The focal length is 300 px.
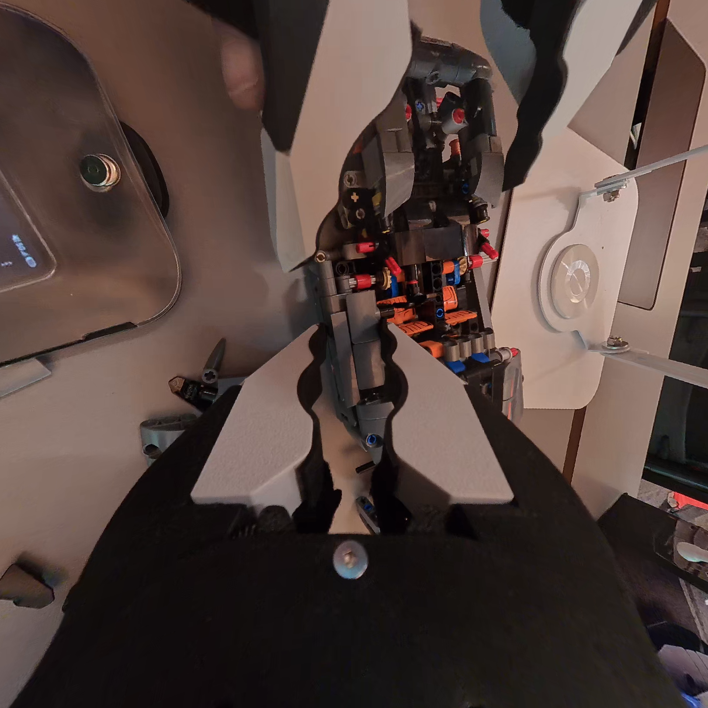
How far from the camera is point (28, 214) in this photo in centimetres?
10.6

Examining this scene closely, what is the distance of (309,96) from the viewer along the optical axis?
7.1 cm

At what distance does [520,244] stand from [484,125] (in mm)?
113

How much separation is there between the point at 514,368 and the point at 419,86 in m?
0.149

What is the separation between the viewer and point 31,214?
10.7 centimetres

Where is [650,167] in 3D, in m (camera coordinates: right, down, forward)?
(0.201, -0.127, 0.202)

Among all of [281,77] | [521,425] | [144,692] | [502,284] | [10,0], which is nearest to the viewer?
[144,692]

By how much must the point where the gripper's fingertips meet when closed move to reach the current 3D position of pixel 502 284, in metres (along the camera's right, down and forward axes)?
(0.114, -0.039, 0.077)

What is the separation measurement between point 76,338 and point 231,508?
11.3 centimetres

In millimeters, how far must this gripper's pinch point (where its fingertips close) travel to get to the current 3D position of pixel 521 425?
205

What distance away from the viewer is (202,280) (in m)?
0.147

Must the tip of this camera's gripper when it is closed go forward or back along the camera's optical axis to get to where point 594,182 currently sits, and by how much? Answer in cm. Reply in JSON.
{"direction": "forward", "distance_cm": 10.4}

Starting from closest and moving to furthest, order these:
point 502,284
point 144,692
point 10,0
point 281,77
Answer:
point 144,692 → point 281,77 → point 10,0 → point 502,284

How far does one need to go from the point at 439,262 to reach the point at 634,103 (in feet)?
0.954

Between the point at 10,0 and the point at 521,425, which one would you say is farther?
the point at 521,425

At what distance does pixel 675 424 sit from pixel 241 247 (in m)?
1.180

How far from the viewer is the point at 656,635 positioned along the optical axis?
0.294m

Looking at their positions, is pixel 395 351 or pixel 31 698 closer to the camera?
pixel 31 698

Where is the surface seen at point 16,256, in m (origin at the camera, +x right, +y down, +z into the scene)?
(-0.121, -0.035, 0.107)

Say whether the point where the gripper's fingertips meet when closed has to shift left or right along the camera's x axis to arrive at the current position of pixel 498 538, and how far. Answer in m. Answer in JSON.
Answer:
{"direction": "right", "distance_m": 0.027}

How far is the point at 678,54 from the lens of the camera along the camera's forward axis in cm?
28.7

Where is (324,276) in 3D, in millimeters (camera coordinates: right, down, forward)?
(-14, -36, 139)

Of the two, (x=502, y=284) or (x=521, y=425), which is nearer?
(x=502, y=284)

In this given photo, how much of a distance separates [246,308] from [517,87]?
15.8cm

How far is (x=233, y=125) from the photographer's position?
14.4 cm

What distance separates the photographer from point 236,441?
0.244ft

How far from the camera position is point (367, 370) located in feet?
0.483
